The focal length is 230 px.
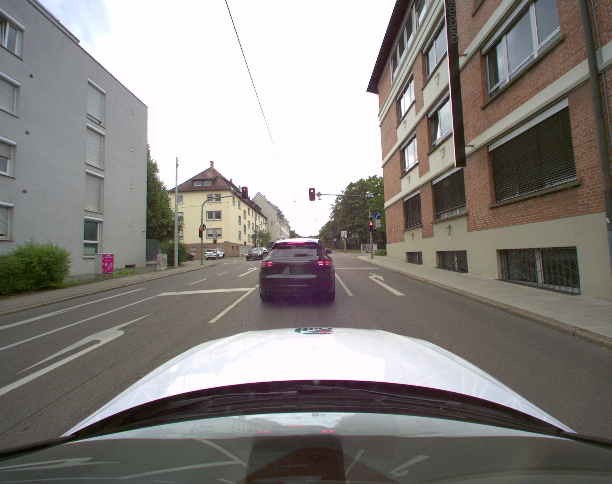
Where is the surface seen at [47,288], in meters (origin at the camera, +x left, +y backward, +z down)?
(10.39, -9.04, 1.87)

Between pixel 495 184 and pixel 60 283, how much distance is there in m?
17.2

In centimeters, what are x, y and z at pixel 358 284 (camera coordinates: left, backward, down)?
(-174, -822, 156)

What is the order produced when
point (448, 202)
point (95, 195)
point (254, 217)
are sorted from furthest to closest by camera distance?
point (254, 217)
point (95, 195)
point (448, 202)

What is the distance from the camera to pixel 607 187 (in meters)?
4.89

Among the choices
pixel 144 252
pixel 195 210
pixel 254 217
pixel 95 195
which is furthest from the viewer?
pixel 254 217

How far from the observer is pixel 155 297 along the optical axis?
7.29 m

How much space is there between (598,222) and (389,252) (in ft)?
46.2

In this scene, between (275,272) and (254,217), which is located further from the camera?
(254,217)

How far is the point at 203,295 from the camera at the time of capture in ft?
23.4

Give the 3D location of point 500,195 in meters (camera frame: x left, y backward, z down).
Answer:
(-6.70, -8.08, -1.57)

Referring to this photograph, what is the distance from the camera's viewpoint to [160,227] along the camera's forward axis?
66.5 ft

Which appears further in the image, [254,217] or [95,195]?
[254,217]

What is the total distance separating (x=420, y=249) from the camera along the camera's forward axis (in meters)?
13.7

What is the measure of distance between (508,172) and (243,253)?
35.9m

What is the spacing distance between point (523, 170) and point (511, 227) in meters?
1.74

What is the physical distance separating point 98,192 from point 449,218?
20.0 m

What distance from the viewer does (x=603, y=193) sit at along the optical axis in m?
4.93

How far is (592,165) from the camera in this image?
524 cm

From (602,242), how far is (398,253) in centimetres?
1207

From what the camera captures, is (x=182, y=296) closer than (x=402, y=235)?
Yes

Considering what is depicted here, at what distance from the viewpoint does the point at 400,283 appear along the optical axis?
8626mm

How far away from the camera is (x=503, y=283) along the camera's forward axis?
23.5 ft
